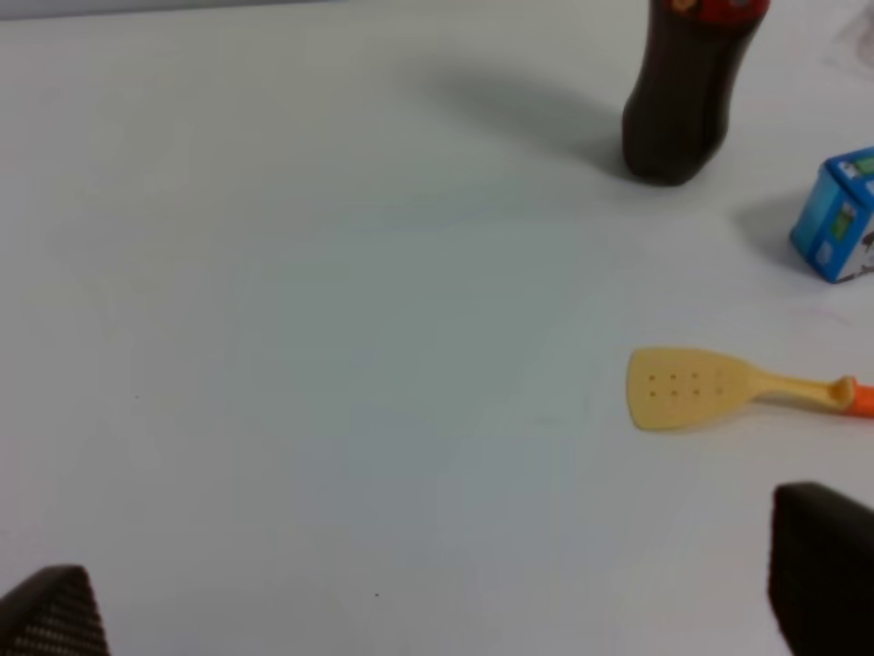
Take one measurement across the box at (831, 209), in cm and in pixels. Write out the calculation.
Actual span ≈ 7.1 cm
Opposite edges: (831, 157), (831, 282)
Span in the image = 282 − 157 = 125 px
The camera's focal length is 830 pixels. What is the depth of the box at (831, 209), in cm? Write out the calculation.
Depth = focal length × actual span ÷ span in the image = 830 × 7.1 ÷ 125 = 47.1 cm
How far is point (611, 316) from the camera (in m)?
0.467
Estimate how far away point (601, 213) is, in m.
0.518
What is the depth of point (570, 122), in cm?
57.4
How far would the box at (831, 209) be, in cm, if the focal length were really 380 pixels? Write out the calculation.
Depth = focal length × actual span ÷ span in the image = 380 × 7.1 ÷ 125 = 21.6 cm
